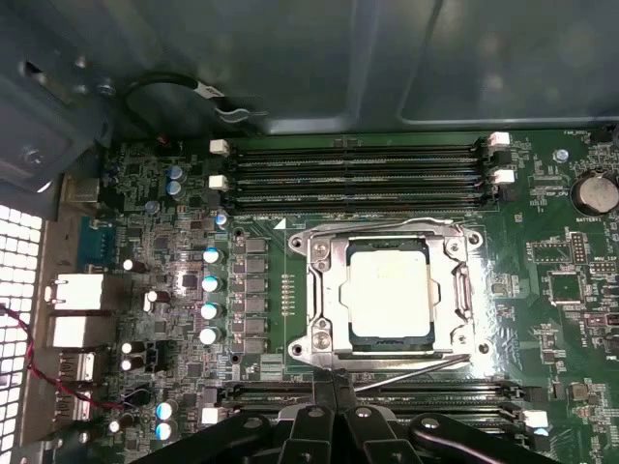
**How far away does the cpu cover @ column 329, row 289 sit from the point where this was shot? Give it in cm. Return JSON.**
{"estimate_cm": 19.6}

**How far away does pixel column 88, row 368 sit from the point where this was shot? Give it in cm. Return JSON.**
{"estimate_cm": 18.4}

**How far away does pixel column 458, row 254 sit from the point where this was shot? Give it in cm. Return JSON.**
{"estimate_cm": 19.7}

